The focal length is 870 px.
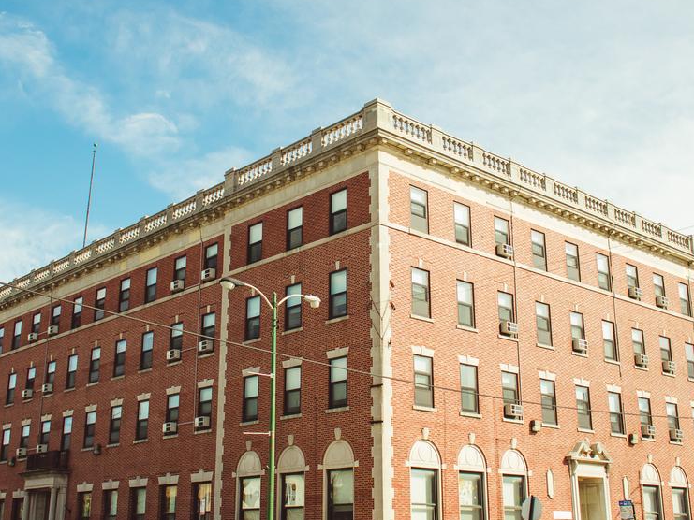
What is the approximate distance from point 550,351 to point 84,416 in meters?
24.3

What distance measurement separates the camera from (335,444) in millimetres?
30893

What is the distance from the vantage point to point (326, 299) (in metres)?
33.1

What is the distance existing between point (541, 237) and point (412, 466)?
13.4 m

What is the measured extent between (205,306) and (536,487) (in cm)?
1622

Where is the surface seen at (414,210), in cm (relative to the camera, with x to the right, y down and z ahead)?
(259, -189, 3348)

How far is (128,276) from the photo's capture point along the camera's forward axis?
45.5 metres

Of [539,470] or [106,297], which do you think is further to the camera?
[106,297]

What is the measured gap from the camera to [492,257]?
35627 millimetres

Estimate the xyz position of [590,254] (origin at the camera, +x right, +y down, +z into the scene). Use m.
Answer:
(11.42, -0.24, 40.76)

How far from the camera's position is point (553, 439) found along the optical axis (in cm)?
3534

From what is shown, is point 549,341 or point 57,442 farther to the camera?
point 57,442

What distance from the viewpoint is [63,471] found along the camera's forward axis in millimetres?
44954

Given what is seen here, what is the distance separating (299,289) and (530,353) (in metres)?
9.89

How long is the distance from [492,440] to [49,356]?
92.6ft

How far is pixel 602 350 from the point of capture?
39390 mm

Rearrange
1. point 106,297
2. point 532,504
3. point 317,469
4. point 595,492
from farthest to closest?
1. point 106,297
2. point 595,492
3. point 317,469
4. point 532,504

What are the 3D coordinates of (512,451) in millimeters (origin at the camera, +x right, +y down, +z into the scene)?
(6344, 7325, 33325)

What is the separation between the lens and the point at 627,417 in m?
39.2

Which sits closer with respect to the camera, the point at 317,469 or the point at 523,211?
the point at 317,469

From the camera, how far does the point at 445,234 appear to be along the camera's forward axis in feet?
112

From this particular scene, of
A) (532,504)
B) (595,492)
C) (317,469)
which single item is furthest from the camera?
(595,492)

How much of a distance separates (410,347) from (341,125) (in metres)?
9.33
